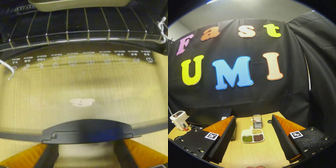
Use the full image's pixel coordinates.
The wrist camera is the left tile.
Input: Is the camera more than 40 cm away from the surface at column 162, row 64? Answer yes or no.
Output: no
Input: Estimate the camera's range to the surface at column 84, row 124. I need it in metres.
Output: about 0.110 m
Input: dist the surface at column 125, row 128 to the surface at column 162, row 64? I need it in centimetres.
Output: about 14.7 cm
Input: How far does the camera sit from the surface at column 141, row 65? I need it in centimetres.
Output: about 18.8 cm
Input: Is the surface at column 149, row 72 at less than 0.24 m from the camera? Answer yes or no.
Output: yes
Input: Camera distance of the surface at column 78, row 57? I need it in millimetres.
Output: about 194 mm
